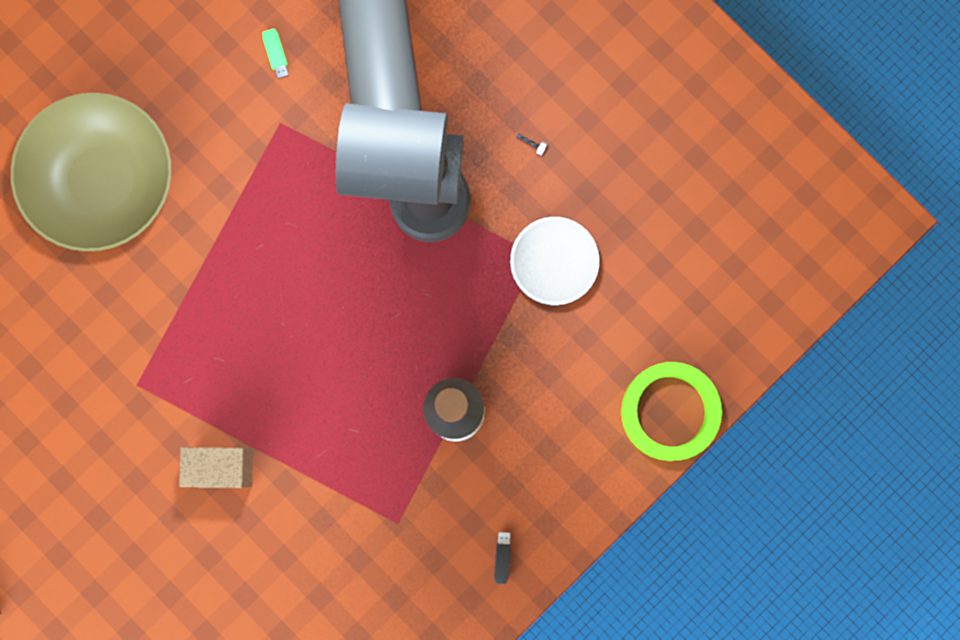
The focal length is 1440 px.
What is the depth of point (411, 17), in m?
1.59
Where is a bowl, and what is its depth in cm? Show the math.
Location: (90, 171)
Edges: (11, 172), (170, 172)
Size in the image = 170 - 11 = 159 px
Physical size ≈ 16.9 cm
Depth = focal length * physical size / size in the image = 1440 * 16.9 / 159 = 153.1 cm
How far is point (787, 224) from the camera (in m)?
1.56
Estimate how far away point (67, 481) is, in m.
1.54
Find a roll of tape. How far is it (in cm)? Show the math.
Location: (706, 396)
Edges: (621, 411), (720, 411)
Size in the image = 720 - 621 = 99 px
Physical size ≈ 10.5 cm
Depth = focal length * physical size / size in the image = 1440 * 10.5 / 99 = 152.7 cm
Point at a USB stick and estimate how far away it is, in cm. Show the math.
Location: (275, 53)
Edges: (269, 31), (282, 76)
Size in the image = sqrt((282 - 269)^2 + (76 - 31)^2) = 47 px
Physical size ≈ 5.2 cm
Depth = focal length * physical size / size in the image = 1440 * 5.2 / 47 = 159.3 cm
